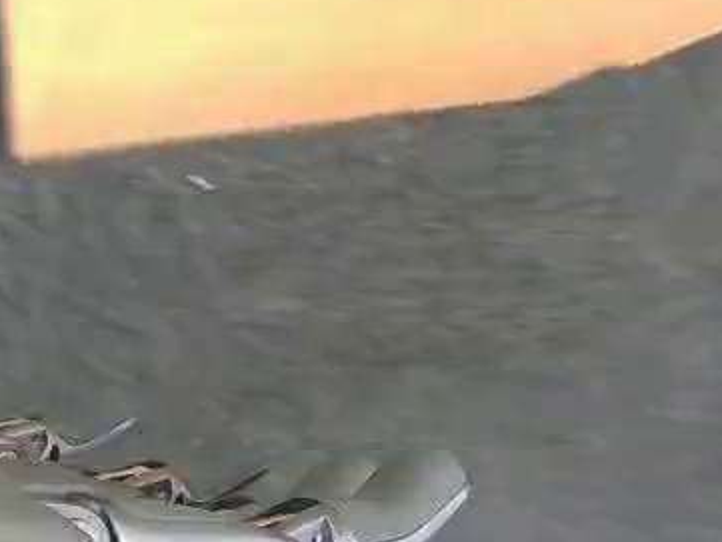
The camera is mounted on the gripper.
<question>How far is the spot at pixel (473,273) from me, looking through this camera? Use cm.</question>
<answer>96.9 cm.</answer>
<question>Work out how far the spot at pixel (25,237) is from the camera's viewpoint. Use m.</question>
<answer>0.771 m.</answer>
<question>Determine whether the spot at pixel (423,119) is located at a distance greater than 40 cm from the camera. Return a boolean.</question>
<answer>True</answer>
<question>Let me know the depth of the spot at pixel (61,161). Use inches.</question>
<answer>31.0 in.</answer>
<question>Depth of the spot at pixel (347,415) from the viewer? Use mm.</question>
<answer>904 mm.</answer>
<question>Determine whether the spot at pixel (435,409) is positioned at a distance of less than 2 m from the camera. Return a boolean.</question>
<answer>True</answer>
